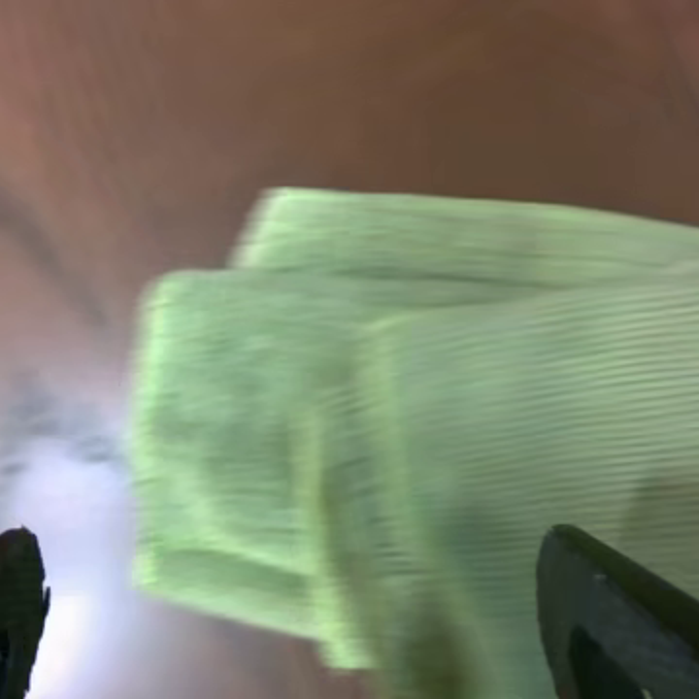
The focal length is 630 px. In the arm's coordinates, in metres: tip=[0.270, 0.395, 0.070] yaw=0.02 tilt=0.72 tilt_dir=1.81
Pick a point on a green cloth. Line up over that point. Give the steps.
Green cloth: pixel (562, 379)
Spot straight below the gripper: (334, 553)
Error right in the image ≈ 0.055 m
Error up in the image ≈ 0.040 m
Image right, in the arm's axes = (cos(yaw), sin(yaw)) = (cos(0.02), sin(0.02)) = (1.000, 0.020)
Image up, in the arm's axes = (-sin(yaw), cos(yaw)) = (-0.020, 1.000)
Move = error right × image right + error up × image up = 0.055 × (1.000, 0.020) + 0.040 × (-0.020, 1.000) = (0.054, 0.041) m
Goal = tip + move = (0.270, 0.395) + (0.054, 0.041) = (0.324, 0.436) m
Distance to move = √(0.054² + 0.041²) = 0.068 m
Lined up before the move (within 0.02 m)? 0.068 ≥ 0.02, so no
